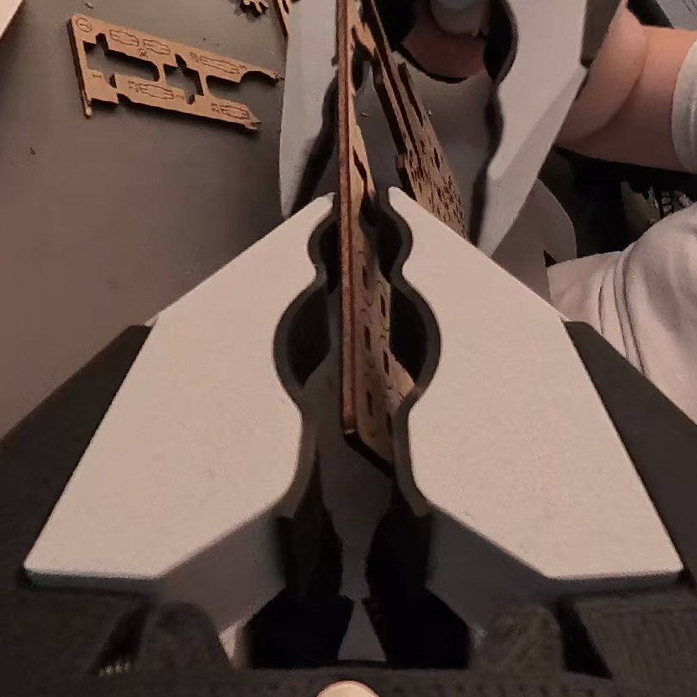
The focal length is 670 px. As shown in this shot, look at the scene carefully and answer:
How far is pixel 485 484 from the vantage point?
7.5cm

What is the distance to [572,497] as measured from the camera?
0.240 feet

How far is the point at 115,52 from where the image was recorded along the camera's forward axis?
0.659 ft

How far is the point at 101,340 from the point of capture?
0.578 ft

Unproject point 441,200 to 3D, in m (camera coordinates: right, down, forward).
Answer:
(0.033, -0.052, 0.225)

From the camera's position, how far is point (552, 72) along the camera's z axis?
177 mm

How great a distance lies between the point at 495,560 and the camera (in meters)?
0.069

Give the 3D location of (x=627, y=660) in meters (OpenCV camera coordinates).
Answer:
(0.024, 0.026, 0.061)

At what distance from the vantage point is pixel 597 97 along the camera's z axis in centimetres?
42.9

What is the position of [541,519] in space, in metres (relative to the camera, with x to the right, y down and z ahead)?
(0.020, 0.017, 0.072)

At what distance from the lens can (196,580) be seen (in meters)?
0.070

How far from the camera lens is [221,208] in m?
0.216
